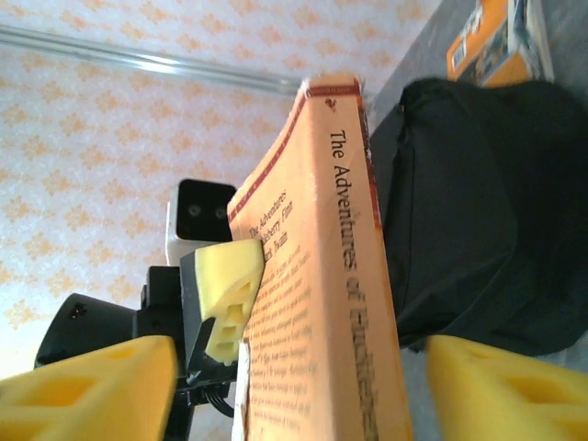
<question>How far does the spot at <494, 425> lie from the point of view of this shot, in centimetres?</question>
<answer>~6.4 centimetres</answer>
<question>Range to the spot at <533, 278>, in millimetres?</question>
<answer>~243 millimetres</answer>
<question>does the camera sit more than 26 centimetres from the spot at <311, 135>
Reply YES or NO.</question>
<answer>NO</answer>
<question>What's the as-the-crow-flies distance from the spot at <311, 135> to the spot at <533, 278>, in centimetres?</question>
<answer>~21.7 centimetres</answer>
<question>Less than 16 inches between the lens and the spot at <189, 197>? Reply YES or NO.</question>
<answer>YES</answer>
